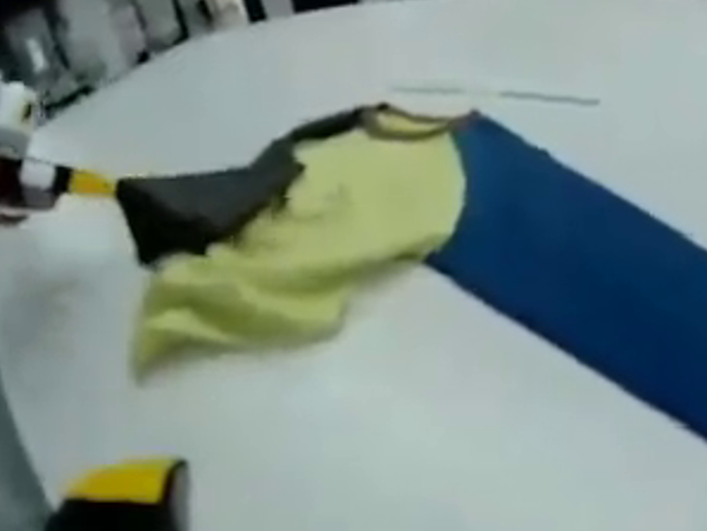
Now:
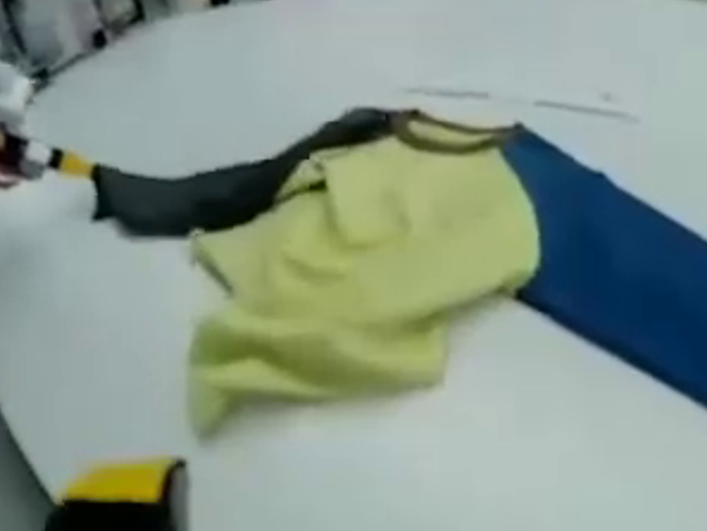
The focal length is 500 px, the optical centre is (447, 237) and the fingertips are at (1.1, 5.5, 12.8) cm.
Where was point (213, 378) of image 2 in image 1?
[151, 325]
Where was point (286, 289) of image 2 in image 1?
[227, 257]
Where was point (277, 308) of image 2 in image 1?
[211, 269]
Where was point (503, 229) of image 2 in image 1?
[430, 203]
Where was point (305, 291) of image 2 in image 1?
[240, 259]
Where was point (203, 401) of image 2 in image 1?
[142, 345]
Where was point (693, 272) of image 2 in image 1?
[621, 243]
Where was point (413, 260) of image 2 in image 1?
[339, 231]
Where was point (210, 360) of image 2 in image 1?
[152, 313]
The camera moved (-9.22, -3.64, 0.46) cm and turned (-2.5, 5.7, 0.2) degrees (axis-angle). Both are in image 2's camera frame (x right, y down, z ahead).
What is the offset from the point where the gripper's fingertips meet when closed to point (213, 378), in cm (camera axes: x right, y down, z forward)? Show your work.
Same point in image 1: (151, 325)
Lens distortion: too large to triangulate
Depth by eye ≈ 27.2 cm
Right of the camera ≈ -14.2 cm
Down from the camera ≈ 8.5 cm
From the fingertips = (right, down, depth) - fingertips = (-14.2, 8.5, 27.2) - (1.1, 5.5, 12.8) = (-15.3, 3.0, 14.4) cm
Between the fingers? no
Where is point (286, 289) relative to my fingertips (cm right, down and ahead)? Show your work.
Same point in image 1: (227, 257)
Lens distortion: too large to triangulate
Depth by eye ≈ 35.3 cm
Right of the camera ≈ -11.8 cm
Down from the camera ≈ 3.8 cm
From the fingertips = (right, down, depth) - fingertips = (-11.8, 3.8, 35.3) - (1.1, 5.5, 12.8) = (-12.9, -1.7, 22.5) cm
Between the fingers? no
